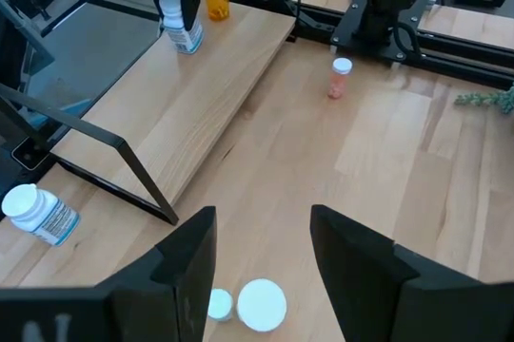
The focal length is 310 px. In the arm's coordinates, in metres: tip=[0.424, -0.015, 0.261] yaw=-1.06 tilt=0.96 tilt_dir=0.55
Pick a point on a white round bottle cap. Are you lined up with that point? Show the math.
White round bottle cap: pixel (261, 300)
Where the gripper would land if lowered vertically: (262, 316)
Offset right in the image ≈ -0.002 m
Offset up in the image ≈ 0.014 m
Image right, in the arm's axes = (cos(yaw), sin(yaw)) = (cos(-1.06), sin(-1.06)) = (0.489, -0.872)
Image up, in the arm's axes = (-sin(yaw), cos(yaw)) = (0.872, 0.489)
Move = offset right × image right + offset up × image up = -0.002 × (0.489, -0.872) + 0.014 × (0.872, 0.489) = (0.011, 0.009) m
New position = tip + move = (0.424, -0.015) + (0.011, 0.009) = (0.435, -0.006) m
Length of the move = √(0.011² + 0.009²) = 0.014 m
Lined up (within 0.02 m)? 0.014 < 0.02, so yes
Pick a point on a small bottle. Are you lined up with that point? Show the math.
Small bottle: pixel (36, 210)
Where the gripper would land if lowered vertically: (262, 316)
Offset right in the image ≈ -0.250 m
Offset up in the image ≈ 0.108 m
Image right, in the arm's axes = (cos(yaw), sin(yaw)) = (cos(-1.06), sin(-1.06)) = (0.489, -0.872)
Image up, in the arm's axes = (-sin(yaw), cos(yaw)) = (0.872, 0.489)
Move = offset right × image right + offset up × image up = -0.250 × (0.489, -0.872) + 0.108 × (0.872, 0.489) = (-0.028, 0.271) m
New position = tip + move = (0.424, -0.015) + (-0.028, 0.271) = (0.396, 0.256) m
Length of the move = √((-0.028)² + 0.271²) = 0.272 m
Lined up (within 0.02 m)? 0.272 ≥ 0.02, so no
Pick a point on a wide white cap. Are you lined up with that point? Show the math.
Wide white cap: pixel (20, 199)
Where the gripper would land if lowered vertically: (262, 316)
Offset right in the image ≈ -0.265 m
Offset up in the image ≈ 0.116 m
Image right, in the arm's axes = (cos(yaw), sin(yaw)) = (cos(-1.06), sin(-1.06)) = (0.489, -0.872)
Image up, in the arm's axes = (-sin(yaw), cos(yaw)) = (0.872, 0.489)
Move = offset right × image right + offset up × image up = -0.265 × (0.489, -0.872) + 0.116 × (0.872, 0.489) = (-0.028, 0.288) m
New position = tip + move = (0.424, -0.015) + (-0.028, 0.288) = (0.396, 0.273) m
Length of the move = √((-0.028)² + 0.288²) = 0.289 m
Lined up (within 0.02 m)? 0.289 ≥ 0.02, so no
